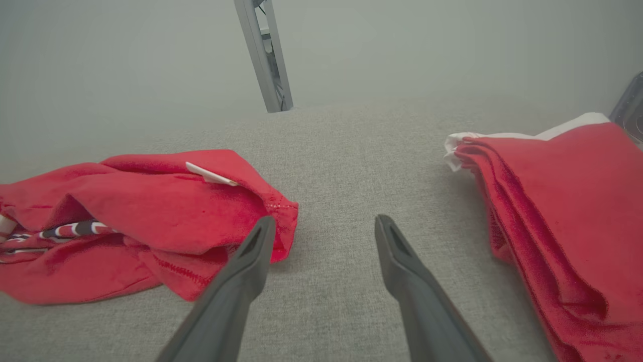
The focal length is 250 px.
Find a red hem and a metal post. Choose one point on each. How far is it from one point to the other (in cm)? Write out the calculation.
Red hem: at (283, 209), depth ≈ 14.4 cm
Metal post: at (266, 60), depth ≈ 58.9 cm
Difference across the image ≈ 35.1 cm
Depth difference = 58.9 - 14.4 = 44.5 cm
Straight-line distance = √(difference across the image² + depth difference²) = √(35.1² + 44.5²) = 56.7 cm
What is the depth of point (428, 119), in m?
0.288
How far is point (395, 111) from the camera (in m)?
0.314
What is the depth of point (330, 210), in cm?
19.5
